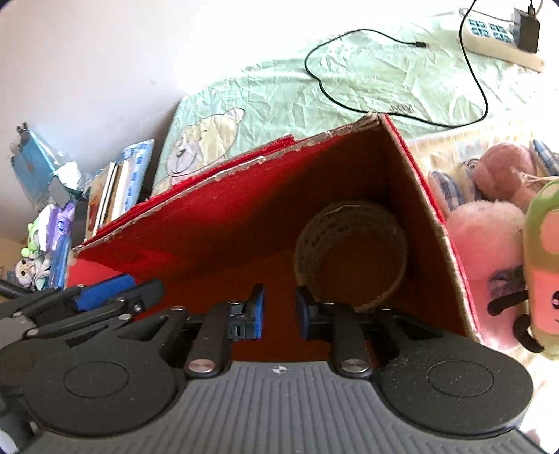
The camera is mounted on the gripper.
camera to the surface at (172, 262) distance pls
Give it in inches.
9.6 inches.
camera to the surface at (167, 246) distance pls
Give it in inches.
8.5 inches.
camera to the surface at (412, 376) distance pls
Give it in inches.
1.9 inches.
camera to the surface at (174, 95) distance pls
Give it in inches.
20.1 inches.
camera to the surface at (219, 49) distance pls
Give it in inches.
16.7 inches.
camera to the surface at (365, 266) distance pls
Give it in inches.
8.5 inches.
